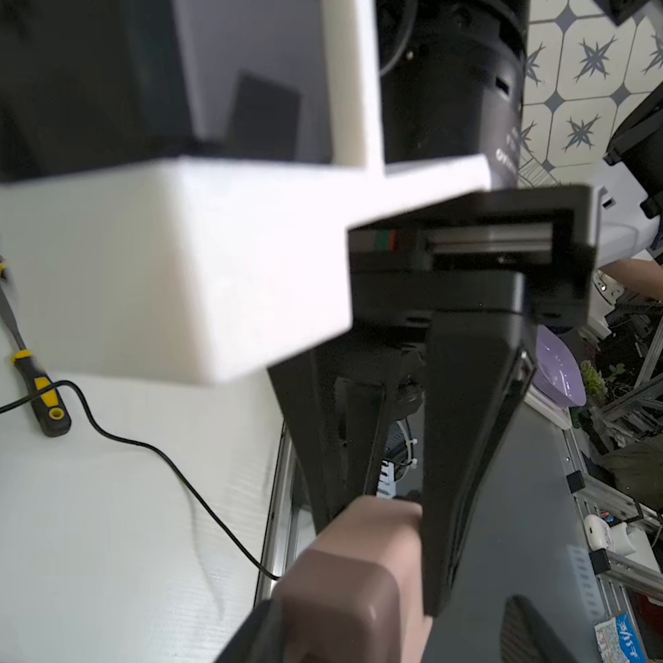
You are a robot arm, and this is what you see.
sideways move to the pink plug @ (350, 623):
left: 9 mm
